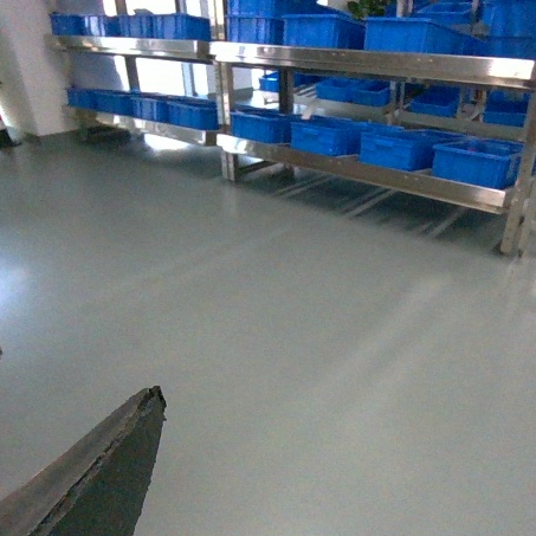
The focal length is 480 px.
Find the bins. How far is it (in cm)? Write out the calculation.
Position in the image: (484, 162)
Endpoints: (433, 155), (518, 168)
Apparent size = √((518 - 433)² + (168 - 155)²) = 86 px
Physical size ≈ 40.9 cm
Distance = focal length × physical size / apparent size = 480 × 40.9 / 86 = 228.3 cm
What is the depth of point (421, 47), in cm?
215.5
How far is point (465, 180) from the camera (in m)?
2.257
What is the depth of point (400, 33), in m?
2.190
